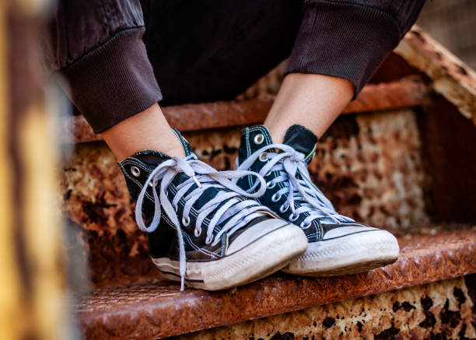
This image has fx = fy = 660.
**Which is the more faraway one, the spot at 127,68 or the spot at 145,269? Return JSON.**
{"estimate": "spot at 145,269"}

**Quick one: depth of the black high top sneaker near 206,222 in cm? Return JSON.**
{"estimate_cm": 69.2}

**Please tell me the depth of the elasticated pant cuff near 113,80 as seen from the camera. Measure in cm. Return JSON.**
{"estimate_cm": 67.1}

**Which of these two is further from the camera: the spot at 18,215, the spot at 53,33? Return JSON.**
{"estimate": "spot at 53,33"}

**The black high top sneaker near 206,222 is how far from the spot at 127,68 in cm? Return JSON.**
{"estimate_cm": 18.0}

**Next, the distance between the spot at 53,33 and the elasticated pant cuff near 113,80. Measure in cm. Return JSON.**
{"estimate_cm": 7.5}

